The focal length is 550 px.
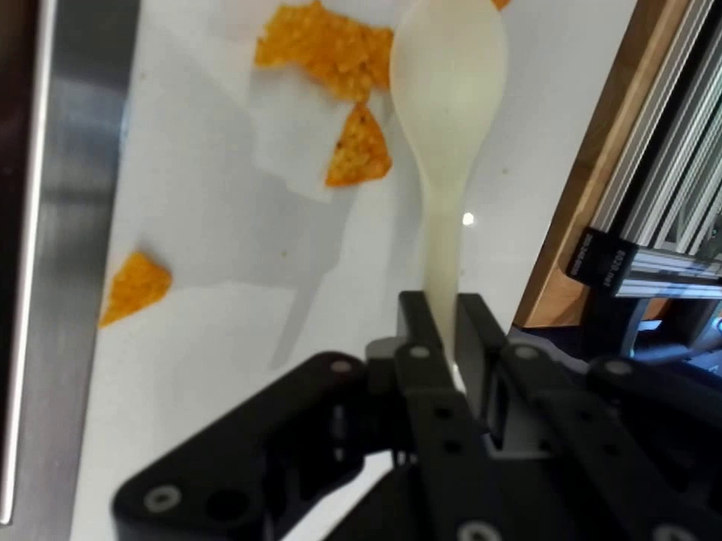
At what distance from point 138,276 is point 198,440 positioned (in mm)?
59

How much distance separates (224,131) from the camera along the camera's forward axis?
14.0 centimetres

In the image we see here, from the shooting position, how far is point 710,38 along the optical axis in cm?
34.8

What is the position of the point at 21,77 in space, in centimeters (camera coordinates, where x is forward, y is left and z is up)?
(11.1, 7.0, 4.0)

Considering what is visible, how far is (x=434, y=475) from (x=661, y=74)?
1.193 feet

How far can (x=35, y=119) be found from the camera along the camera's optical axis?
112mm

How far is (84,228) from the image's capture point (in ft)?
0.414

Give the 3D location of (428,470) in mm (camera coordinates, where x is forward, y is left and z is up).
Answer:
(82, -10, -30)

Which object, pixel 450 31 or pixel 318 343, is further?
pixel 318 343

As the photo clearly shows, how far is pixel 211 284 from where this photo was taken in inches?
6.12

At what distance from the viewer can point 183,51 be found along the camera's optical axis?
126 mm

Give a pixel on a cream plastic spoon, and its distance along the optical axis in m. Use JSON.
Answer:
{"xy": [450, 67], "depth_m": 0.170}

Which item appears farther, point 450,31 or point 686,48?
point 686,48

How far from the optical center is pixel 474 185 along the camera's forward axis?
0.710ft

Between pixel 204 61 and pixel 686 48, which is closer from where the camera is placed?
pixel 204 61

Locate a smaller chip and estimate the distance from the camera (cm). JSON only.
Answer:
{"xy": [359, 149], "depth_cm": 17.1}

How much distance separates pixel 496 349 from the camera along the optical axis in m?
0.135

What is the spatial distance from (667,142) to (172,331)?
0.340 meters

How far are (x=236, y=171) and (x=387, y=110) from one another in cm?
5.4
